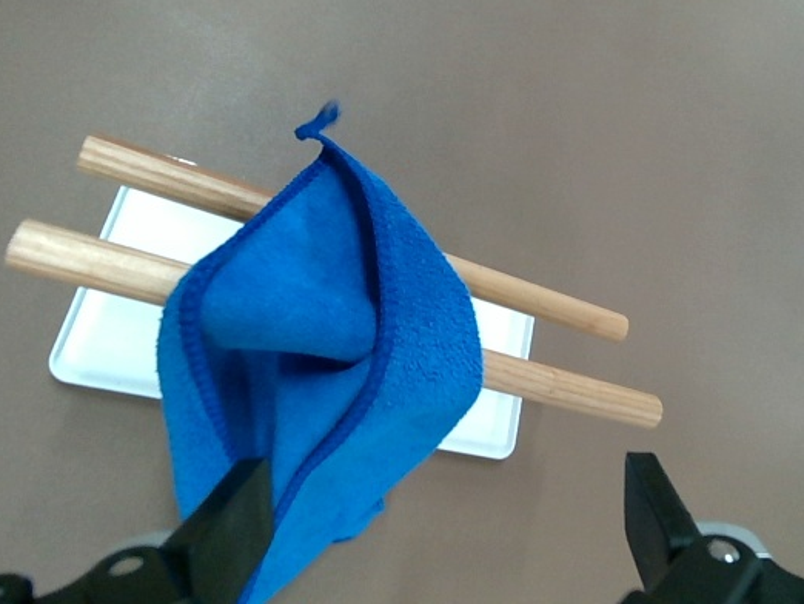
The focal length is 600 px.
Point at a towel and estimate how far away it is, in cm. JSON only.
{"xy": [321, 342], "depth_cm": 19.4}
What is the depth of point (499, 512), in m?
0.34
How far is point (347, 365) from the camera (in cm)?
20.0
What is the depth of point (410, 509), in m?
0.32
